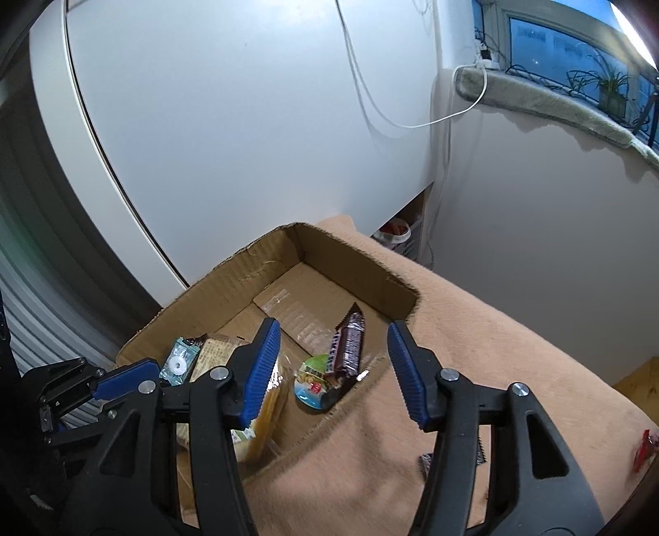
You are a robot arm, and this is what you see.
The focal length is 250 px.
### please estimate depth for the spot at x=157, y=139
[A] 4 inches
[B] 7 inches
[B]

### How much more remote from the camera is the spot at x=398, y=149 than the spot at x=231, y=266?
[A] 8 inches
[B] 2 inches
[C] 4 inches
[A]

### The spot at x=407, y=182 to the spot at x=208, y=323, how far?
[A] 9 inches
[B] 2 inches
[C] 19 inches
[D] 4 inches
[C]

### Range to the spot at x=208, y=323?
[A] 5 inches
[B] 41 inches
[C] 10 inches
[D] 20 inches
[C]

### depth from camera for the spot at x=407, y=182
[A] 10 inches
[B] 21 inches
[B]

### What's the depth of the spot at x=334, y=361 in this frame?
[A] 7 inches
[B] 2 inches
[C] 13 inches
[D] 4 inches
[A]

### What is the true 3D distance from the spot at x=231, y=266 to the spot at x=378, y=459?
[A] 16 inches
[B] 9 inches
[B]

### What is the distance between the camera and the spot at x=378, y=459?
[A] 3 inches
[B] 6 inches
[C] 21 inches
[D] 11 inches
[B]

